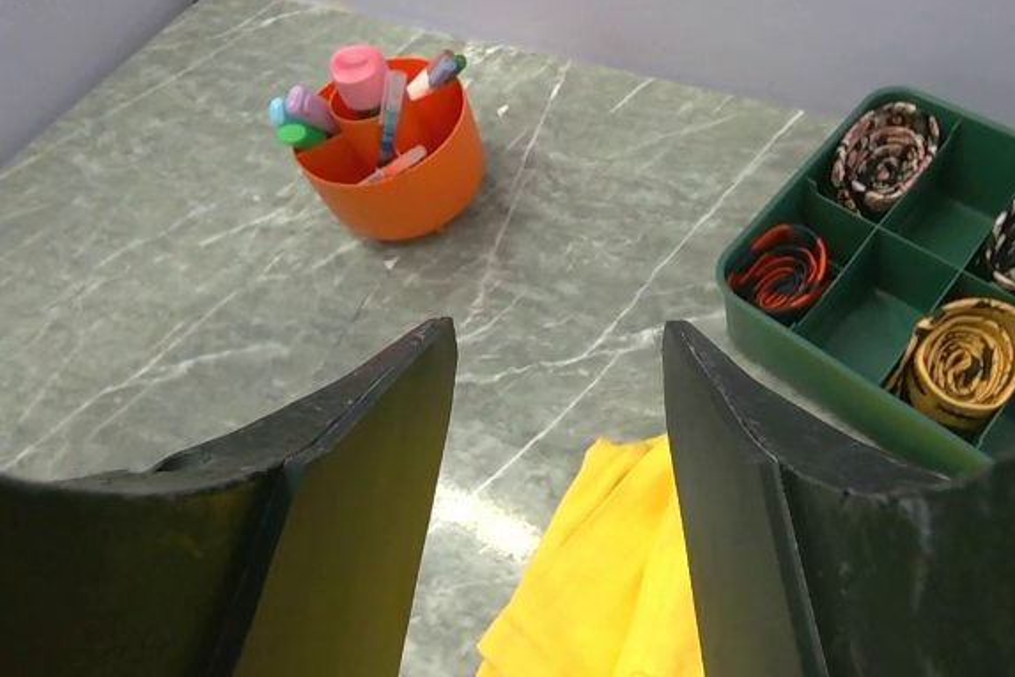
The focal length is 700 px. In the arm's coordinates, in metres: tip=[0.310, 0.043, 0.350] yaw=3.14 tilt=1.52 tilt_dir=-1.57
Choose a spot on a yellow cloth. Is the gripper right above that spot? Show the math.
Yellow cloth: at (599, 606)
Spot straight below the gripper: (648, 603)
Gap right in the picture ~ -0.030 m
Gap up in the picture ~ 0.002 m
Picture right, in the arm's axes = (cos(yaw), sin(yaw)) = (cos(3.14), sin(3.14)) = (-1.000, 0.002)
Picture up, in the arm's axes = (-sin(yaw), cos(yaw)) = (-0.002, -1.000)
Move = gap right * picture right + gap up * picture up = -0.030 * (-1.000, 0.002) + 0.002 * (-0.002, -1.000) = (0.030, -0.002) m
Target = tip + move = (0.310, 0.043) + (0.030, -0.002) = (0.340, 0.041) m
Length of the move = sqrt(0.030**2 + (-0.002)**2) = 0.030 m
Lined up (within 0.02 m)? 0.030 >= 0.02, so no
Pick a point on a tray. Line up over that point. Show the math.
Tray: at (904, 264)
Spot straight below the gripper: (648, 603)
Gap right in the picture ~ 0.190 m
Gap up in the picture ~ 0.208 m
Picture right, in the arm's axes = (cos(yaw), sin(yaw)) = (cos(3.14), sin(3.14)) = (-1.000, 0.002)
Picture up, in the arm's axes = (-sin(yaw), cos(yaw)) = (-0.002, -1.000)
Move = gap right * picture right + gap up * picture up = 0.190 * (-1.000, 0.002) + 0.208 * (-0.002, -1.000) = (-0.190, -0.208) m
Target = tip + move = (0.310, 0.043) + (-0.190, -0.208) = (0.120, -0.165) m
Length of the move = sqrt((-0.190)**2 + (-0.208)**2) = 0.282 m
Lined up to begin with (within 0.02 m)? 0.282 >= 0.02, so no
